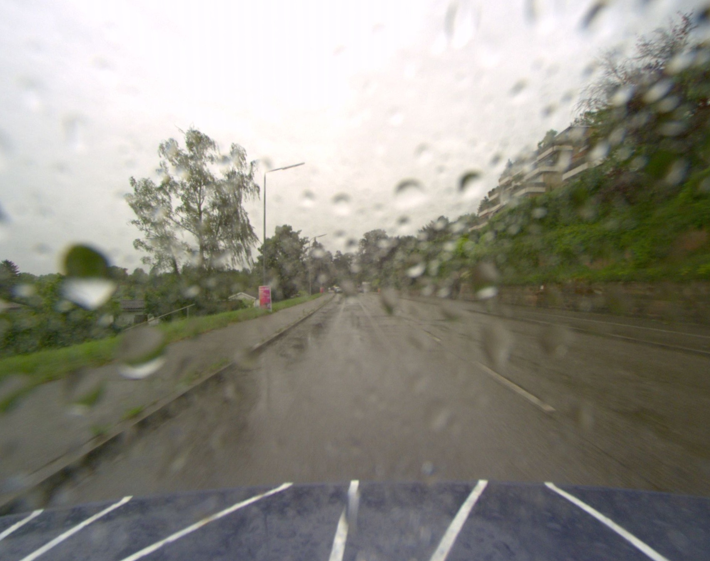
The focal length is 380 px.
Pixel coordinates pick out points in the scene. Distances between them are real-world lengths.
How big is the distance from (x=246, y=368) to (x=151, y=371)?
1.85 metres

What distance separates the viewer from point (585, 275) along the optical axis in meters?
16.3

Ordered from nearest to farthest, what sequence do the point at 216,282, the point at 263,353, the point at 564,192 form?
the point at 263,353 < the point at 564,192 < the point at 216,282

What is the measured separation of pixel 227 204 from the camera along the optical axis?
30.1 m

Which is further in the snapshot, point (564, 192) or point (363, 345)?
point (564, 192)

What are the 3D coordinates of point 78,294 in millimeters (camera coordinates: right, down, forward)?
(-12835, 655, 17546)

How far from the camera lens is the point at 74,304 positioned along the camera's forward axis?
1749 cm

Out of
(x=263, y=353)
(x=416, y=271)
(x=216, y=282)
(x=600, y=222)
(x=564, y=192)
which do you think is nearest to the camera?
(x=263, y=353)

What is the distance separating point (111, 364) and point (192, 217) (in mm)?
21799

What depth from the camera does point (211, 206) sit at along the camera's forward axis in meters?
31.6

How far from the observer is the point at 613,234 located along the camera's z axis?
1533 cm

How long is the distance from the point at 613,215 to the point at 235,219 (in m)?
24.7

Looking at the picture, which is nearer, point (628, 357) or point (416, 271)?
point (628, 357)

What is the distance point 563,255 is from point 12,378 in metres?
20.9

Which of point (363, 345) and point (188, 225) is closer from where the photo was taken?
point (363, 345)

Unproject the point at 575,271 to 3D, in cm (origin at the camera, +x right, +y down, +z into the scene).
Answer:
(1041, -40, 1792)

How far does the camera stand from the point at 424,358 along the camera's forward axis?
8.63 m

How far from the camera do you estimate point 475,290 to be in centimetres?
2983

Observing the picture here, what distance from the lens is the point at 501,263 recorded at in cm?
2709

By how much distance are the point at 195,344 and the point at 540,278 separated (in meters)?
17.1

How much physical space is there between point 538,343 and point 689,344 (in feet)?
10.4

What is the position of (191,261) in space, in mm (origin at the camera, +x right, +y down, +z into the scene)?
(-12560, -1432, 29153)

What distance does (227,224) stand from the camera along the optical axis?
96.6 ft
